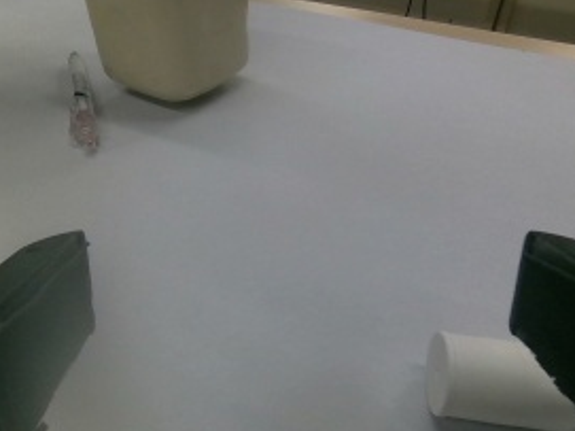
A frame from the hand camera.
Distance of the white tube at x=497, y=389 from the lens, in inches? 5.2 inches
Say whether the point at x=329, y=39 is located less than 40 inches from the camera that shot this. yes
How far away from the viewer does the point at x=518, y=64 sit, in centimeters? 35.4 centimeters
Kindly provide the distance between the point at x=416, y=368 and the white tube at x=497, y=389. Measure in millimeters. 30 millimeters
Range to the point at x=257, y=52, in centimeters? 36.7 centimeters
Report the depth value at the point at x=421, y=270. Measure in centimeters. 19.1 centimeters
